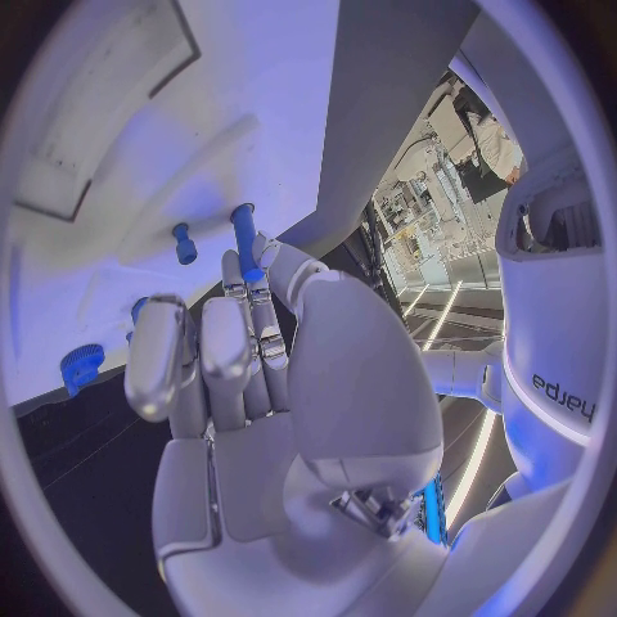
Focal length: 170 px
Query: Estimate the distance between the camera and the blue peg seen at 243,238. Report lengths in cm. No need to be exact. Tell me briefly.
Result: About 12 cm from the camera.
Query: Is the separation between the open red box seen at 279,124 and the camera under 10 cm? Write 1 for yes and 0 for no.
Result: I can't see the open red box here.
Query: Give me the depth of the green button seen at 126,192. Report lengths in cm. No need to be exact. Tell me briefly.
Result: I can't spot any green button.
